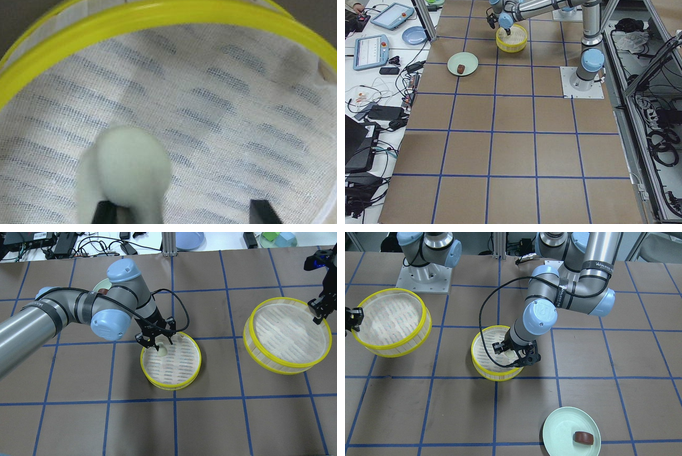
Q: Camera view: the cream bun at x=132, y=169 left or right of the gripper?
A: From what I can see, left.
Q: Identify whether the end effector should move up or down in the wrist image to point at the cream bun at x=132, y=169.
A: Up, toward the cream bun at x=132, y=169.
